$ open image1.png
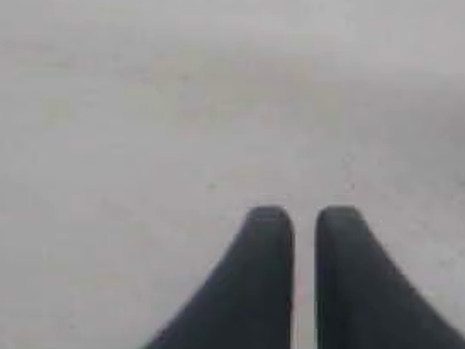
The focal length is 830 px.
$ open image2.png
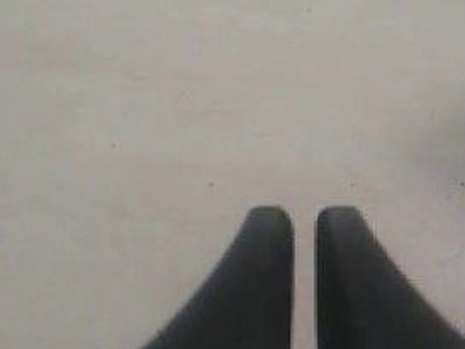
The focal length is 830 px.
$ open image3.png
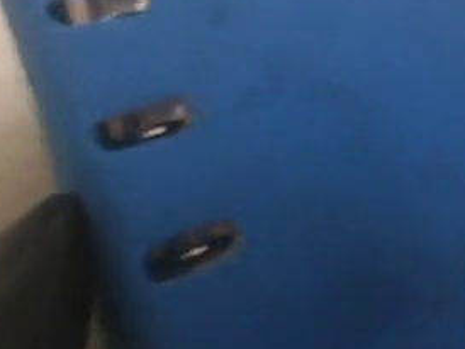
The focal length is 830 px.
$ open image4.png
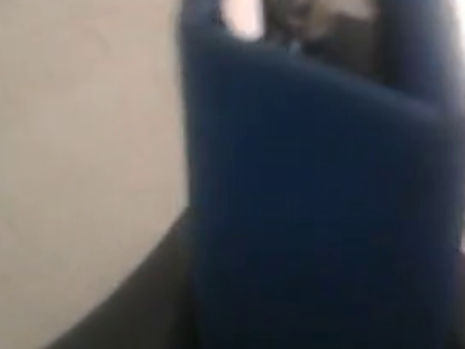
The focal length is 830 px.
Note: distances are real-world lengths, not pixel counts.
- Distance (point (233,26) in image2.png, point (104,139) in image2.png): 0.107 m.
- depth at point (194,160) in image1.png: 0.356 m.
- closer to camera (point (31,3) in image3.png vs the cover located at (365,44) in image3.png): Point (31,3) in image3.png.
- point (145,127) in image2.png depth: 0.368 m.
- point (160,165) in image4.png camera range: 0.326 m.
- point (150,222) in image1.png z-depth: 0.329 m.
